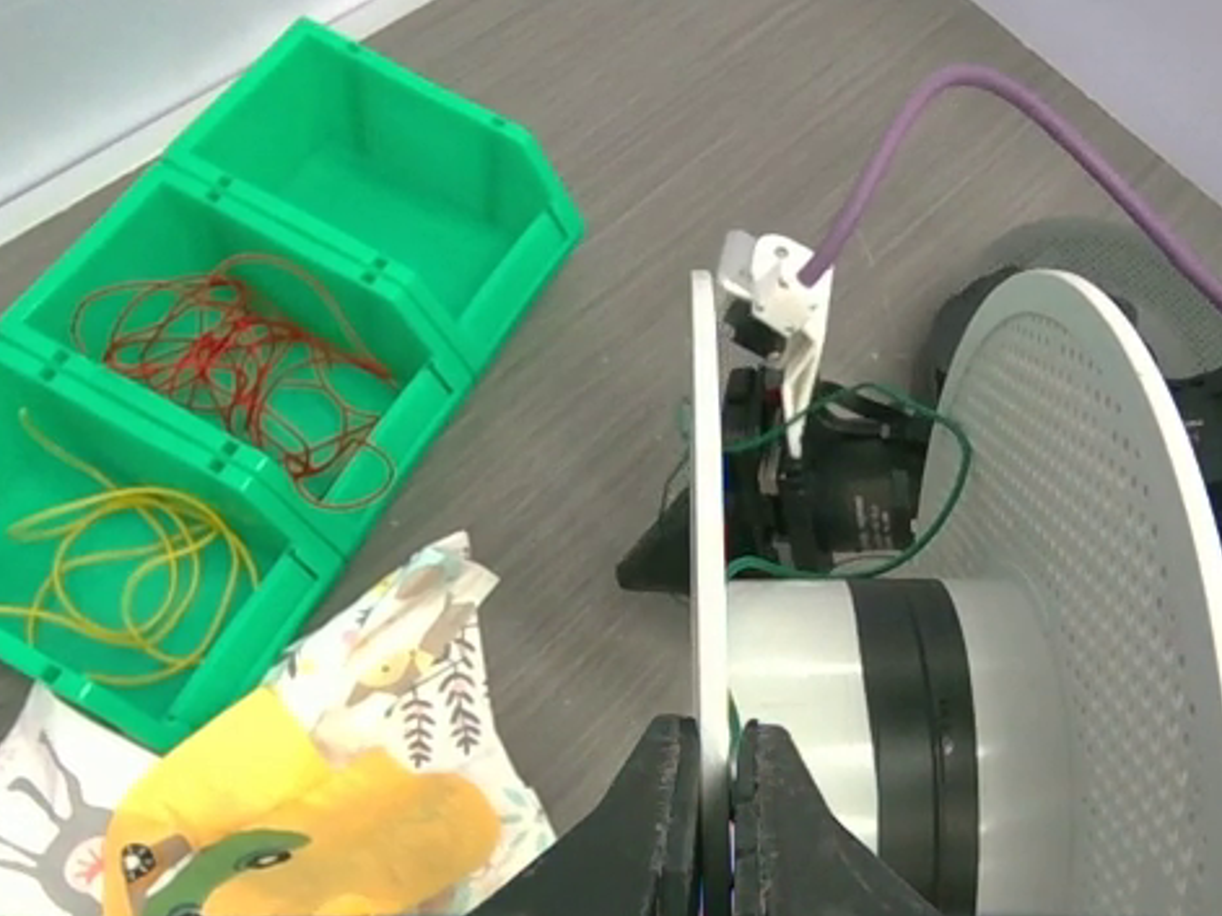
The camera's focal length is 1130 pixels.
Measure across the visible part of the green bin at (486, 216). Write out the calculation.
Actual size: about 18.4 cm
Edges: (246, 74), (546, 284)
Apparent size = sqrt((546 - 246)^2 + (284 - 74)^2) = 366 px
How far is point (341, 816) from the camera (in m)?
0.503
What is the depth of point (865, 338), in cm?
69.3
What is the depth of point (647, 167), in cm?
70.9
